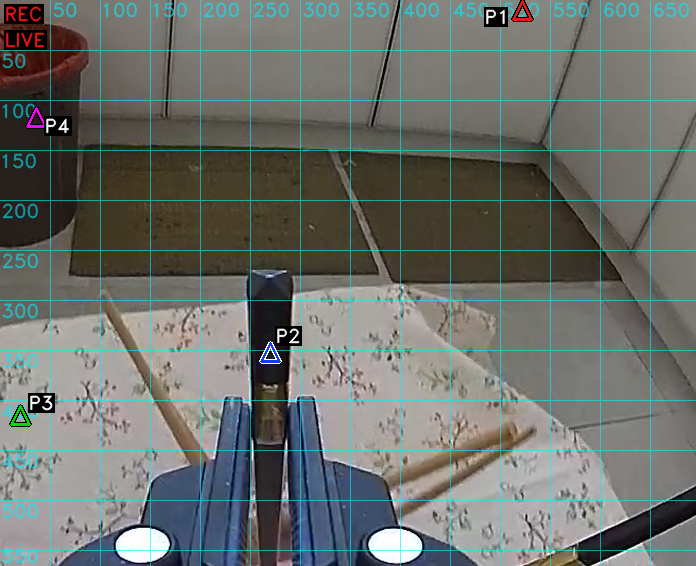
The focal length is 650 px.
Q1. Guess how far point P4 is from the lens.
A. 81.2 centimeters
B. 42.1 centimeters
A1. A

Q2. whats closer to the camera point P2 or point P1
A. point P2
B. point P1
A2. A

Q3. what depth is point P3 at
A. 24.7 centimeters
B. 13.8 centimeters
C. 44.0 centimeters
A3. C

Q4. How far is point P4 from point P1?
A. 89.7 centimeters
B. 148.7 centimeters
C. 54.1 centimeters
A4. A

